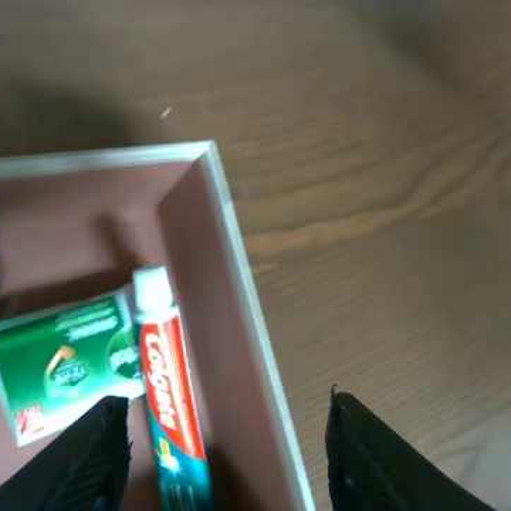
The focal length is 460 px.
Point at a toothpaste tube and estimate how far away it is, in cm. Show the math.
Pixel: (183, 477)
Edges: (146, 394), (191, 387)
Span in the image = sqrt((191 - 146)**2 + (394 - 387)**2) = 46 px
Physical span ~ 2.2 cm
Depth = focal length * physical span / span in the image = 460 * 2.2 / 46 = 22.0 cm
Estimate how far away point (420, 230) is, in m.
0.365
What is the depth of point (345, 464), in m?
0.082
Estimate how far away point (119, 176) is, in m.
0.202
